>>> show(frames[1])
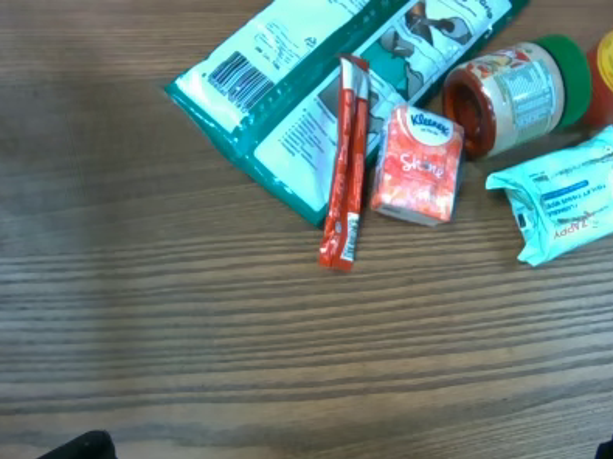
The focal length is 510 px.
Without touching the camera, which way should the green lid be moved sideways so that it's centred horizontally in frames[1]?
Left
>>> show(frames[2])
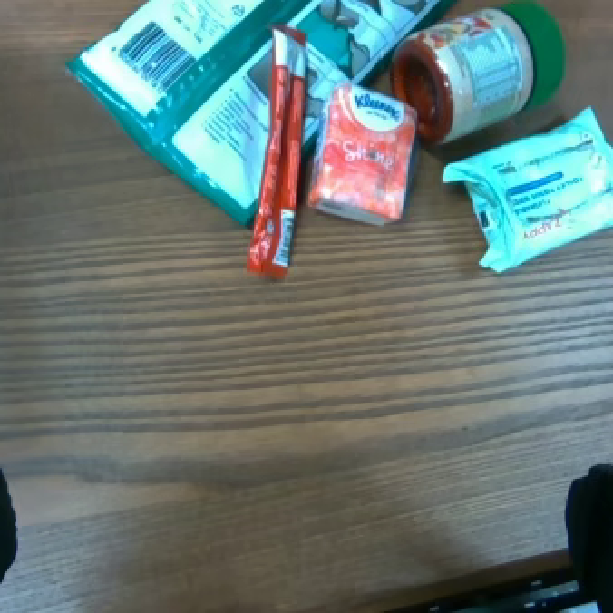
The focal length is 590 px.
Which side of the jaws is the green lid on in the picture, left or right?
Right
